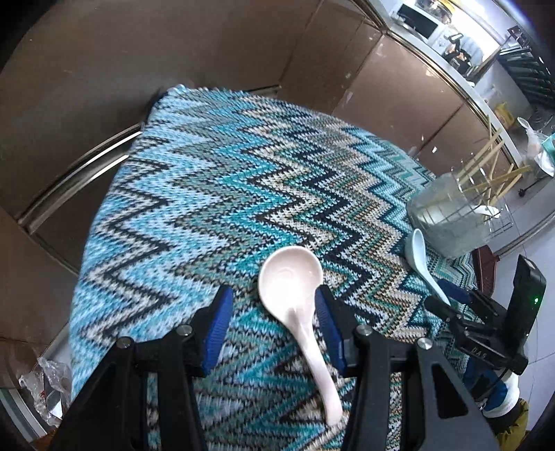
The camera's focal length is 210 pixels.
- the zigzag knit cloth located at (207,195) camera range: 0.168 meters.
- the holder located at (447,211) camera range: 0.200 meters.
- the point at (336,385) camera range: 0.129 meters.
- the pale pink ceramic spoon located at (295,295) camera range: 0.145 meters.
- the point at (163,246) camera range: 0.137 meters.
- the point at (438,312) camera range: 0.171 meters.
